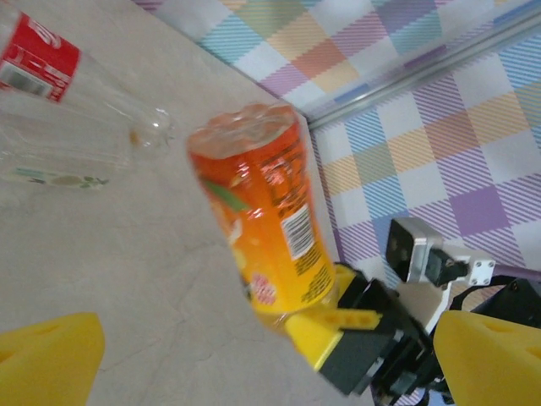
> When packing items in order from the camera's right side to its left side, would the gripper be packed after the red label at column 51, row 68? Return JSON.
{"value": "no"}
> The red label at column 51, row 68 should sit in the middle of the final image. Adding canvas is not allowed, only trimming: which side, left or right? Return JSON.
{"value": "right"}
